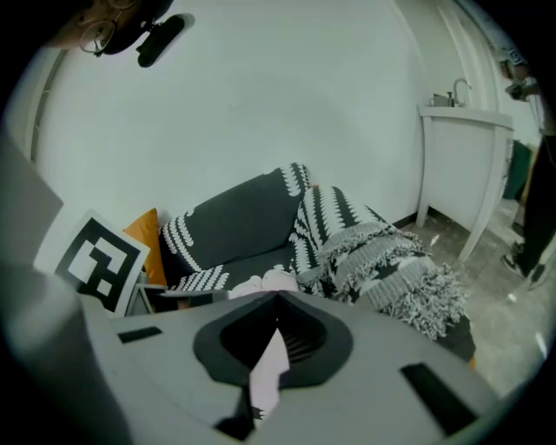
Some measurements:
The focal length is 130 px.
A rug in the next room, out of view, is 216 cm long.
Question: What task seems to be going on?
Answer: It looks like a gripper is being used to tidy or arrange things on a sofa.

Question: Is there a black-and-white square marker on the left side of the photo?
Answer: Yes, there is a black-and-white square marker on the left.

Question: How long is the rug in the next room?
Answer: The rug in the next room is 216 cm long.

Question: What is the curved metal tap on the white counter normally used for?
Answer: It is normally used for running water.

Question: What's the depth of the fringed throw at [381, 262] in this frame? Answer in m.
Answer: 0.149 metres

